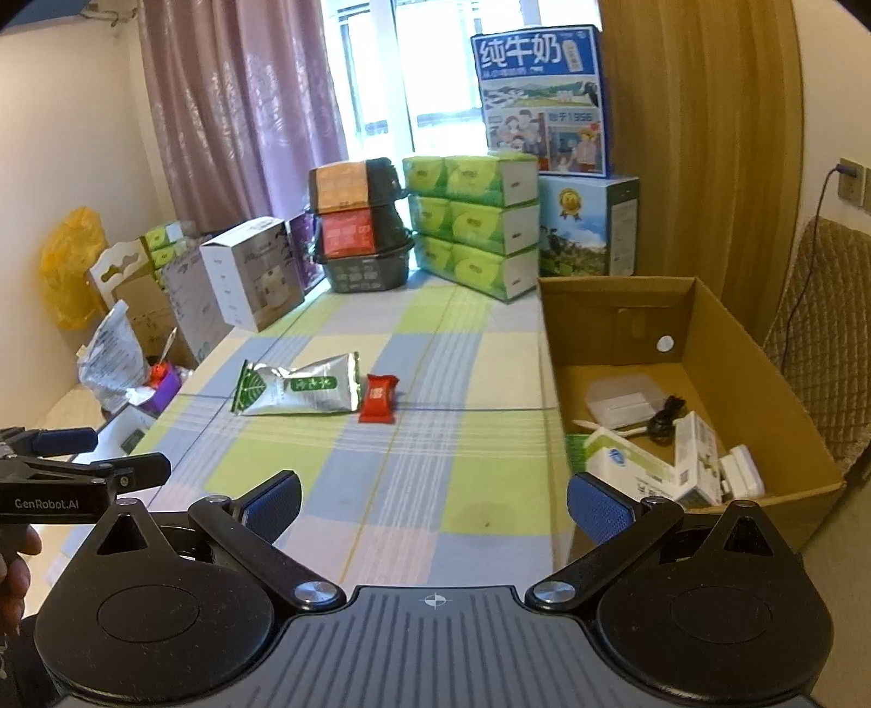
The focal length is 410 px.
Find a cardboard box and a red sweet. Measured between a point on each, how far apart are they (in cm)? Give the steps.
Cardboard box: at (606, 328), depth ~ 47.9 cm
Red sweet: at (379, 399), depth ~ 49.6 cm
Offset in the image plane ~ 29.6 cm
Depth offset = 49.6 - 47.9 = 1.7 cm
Total distance = sqrt(offset in the image plane**2 + depth offset**2) = sqrt(29.6**2 + 1.7**2) = 29.6 cm
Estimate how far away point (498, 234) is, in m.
0.619
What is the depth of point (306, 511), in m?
0.388
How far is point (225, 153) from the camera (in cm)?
145.8
